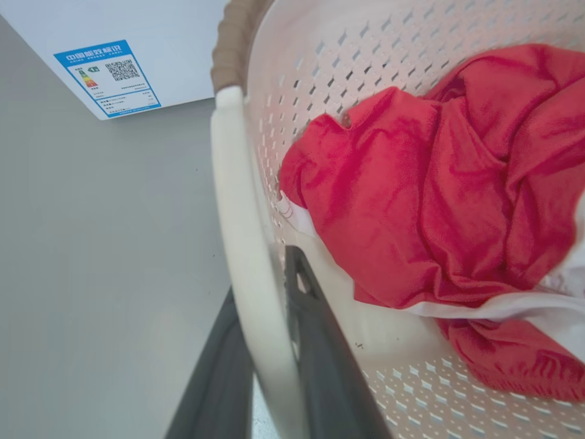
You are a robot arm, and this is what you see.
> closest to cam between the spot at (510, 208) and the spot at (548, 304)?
the spot at (548, 304)
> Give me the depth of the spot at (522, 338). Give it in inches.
5.8 in
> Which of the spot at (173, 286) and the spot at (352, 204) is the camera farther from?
the spot at (173, 286)
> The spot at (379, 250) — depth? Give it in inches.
7.3 in
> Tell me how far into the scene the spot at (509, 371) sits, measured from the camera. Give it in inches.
6.0 in
